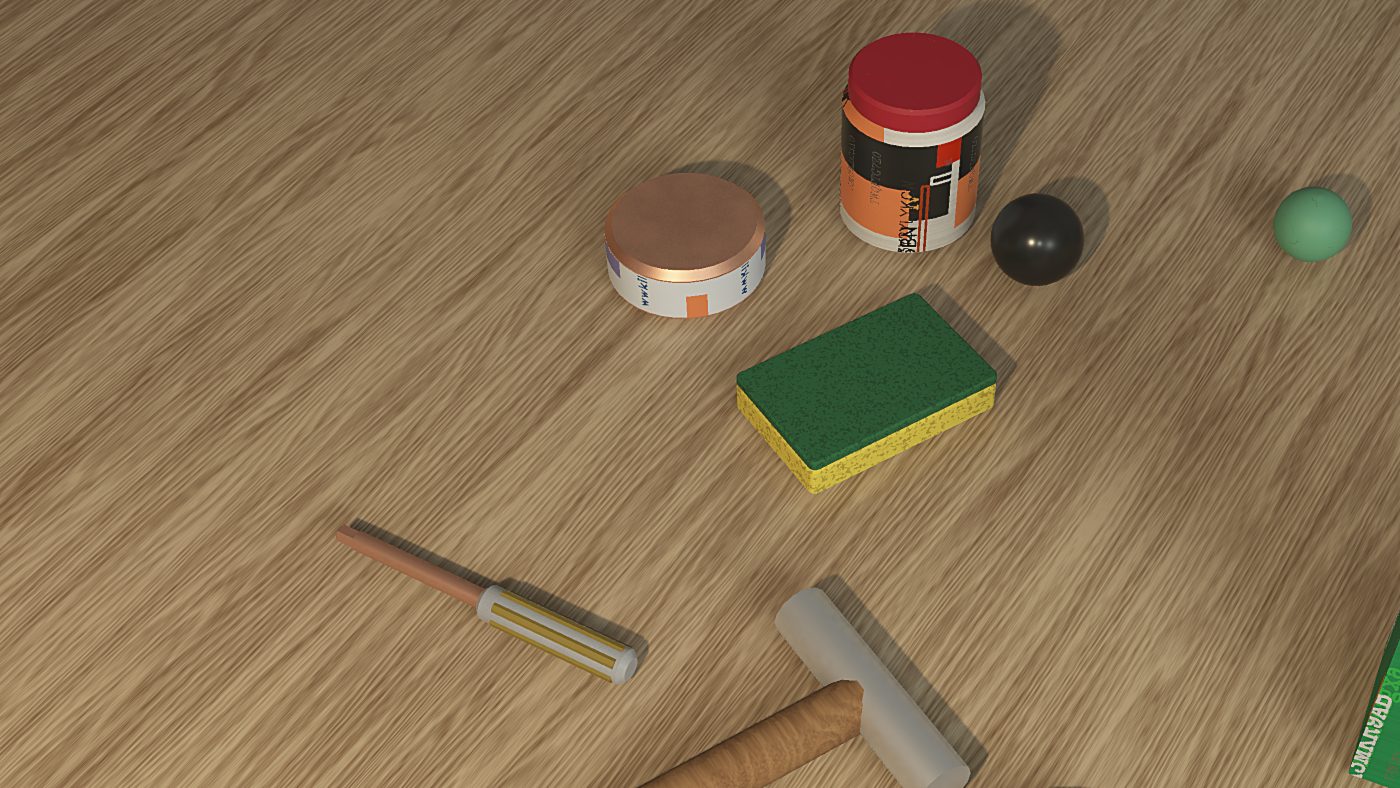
| true distance the jar near <911, 142> to the ball near <1037, 239> | 8 cm |
| true distance the sponge near <865, 391> to the spot at pixel <1142, 521> | 15 cm |
| true distance the can near <685, 245> to the spot at pixel <85, 343> | 32 cm |
| true distance the spot at pixel <911, 212> to the spot at pixel <787, 729> | 32 cm |
| true distance the spot at pixel <763, 376> to the spot at pixel <808, 451> | 5 cm |
| the can near <685, 245> depth from viewpoint | 102 cm |
| the jar near <911, 142> camera distance | 100 cm |
| the sponge near <865, 391> z distance from camera | 96 cm |
